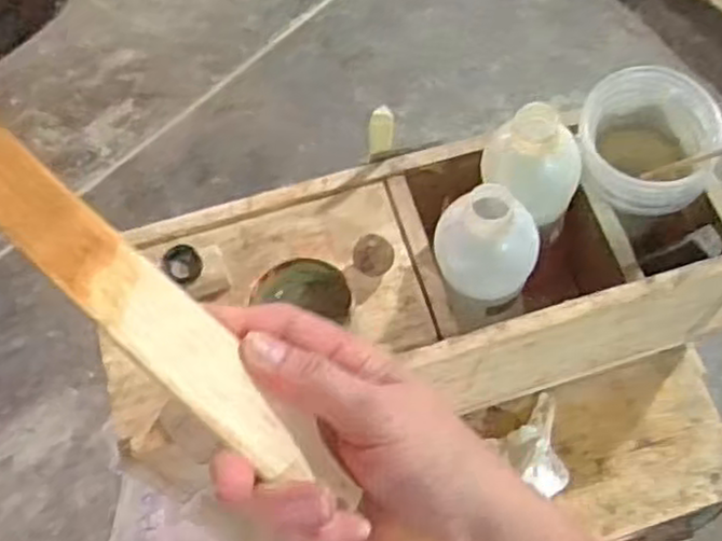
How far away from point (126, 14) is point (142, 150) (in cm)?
33.7

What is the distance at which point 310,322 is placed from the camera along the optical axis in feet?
1.04

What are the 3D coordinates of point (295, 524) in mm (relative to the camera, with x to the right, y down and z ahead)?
(-22, 88, 280)

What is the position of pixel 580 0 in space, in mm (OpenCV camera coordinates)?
(421, -521, 1509)

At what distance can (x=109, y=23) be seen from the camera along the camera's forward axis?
5.785 ft

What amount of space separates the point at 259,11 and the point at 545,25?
24.22 inches

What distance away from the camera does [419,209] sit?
689mm

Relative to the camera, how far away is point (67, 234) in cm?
27.1

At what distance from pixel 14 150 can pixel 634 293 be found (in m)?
0.48

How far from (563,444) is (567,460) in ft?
0.05

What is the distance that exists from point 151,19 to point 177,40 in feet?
0.28

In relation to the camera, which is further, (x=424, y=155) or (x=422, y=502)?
(x=424, y=155)

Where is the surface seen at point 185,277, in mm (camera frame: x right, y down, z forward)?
(-137, 6, 643)

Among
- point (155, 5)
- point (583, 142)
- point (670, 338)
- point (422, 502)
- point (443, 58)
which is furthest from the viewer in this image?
point (155, 5)

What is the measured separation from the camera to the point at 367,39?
1.64m

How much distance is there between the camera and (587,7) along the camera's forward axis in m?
1.50

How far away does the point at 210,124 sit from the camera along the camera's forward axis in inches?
64.38

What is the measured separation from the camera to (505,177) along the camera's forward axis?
2.019 ft

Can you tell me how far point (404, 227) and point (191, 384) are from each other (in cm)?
40.8

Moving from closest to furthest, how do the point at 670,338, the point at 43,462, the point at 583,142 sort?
the point at 583,142 → the point at 670,338 → the point at 43,462

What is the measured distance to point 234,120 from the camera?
1626 mm

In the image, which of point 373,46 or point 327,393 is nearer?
point 327,393
